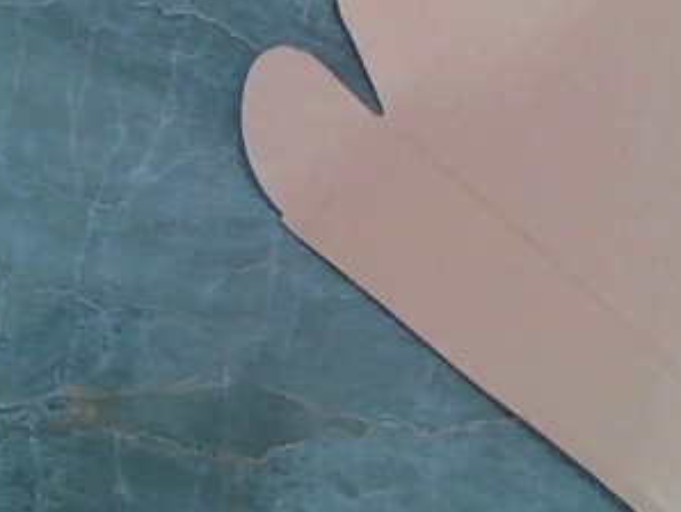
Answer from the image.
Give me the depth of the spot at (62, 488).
21.0 centimetres.
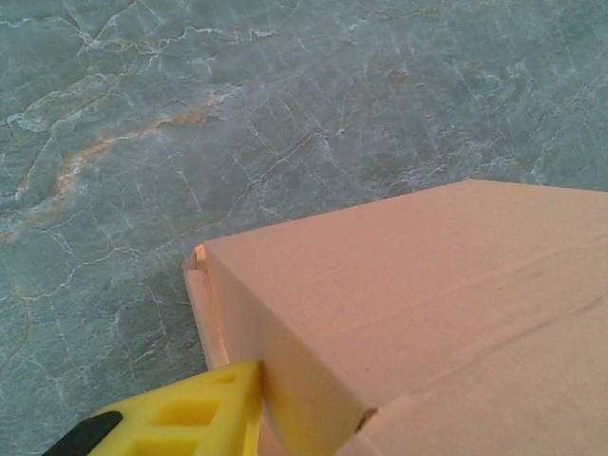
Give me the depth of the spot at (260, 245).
13.0 centimetres.
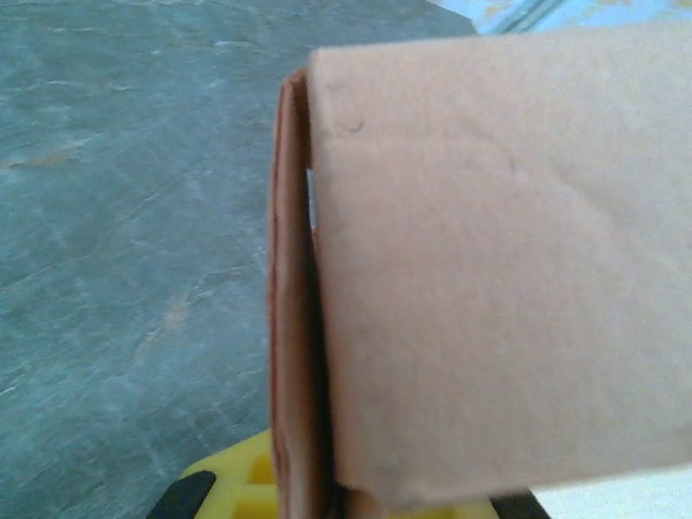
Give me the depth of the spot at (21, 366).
17.3 centimetres.
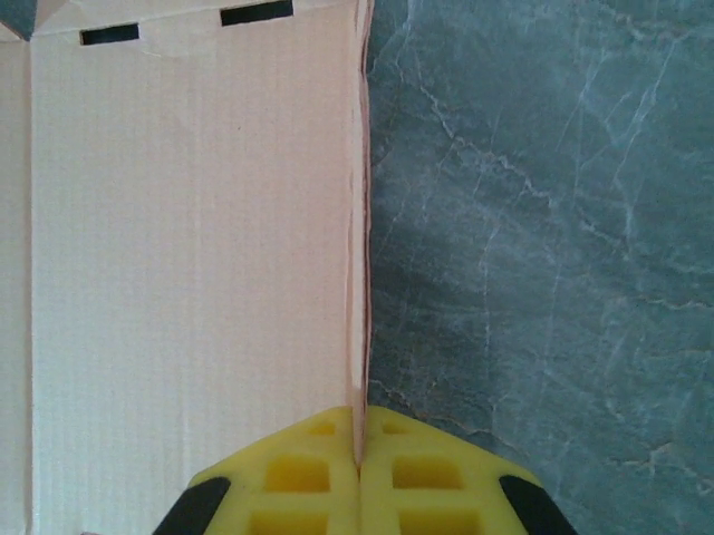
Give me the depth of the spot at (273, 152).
12.1 centimetres.
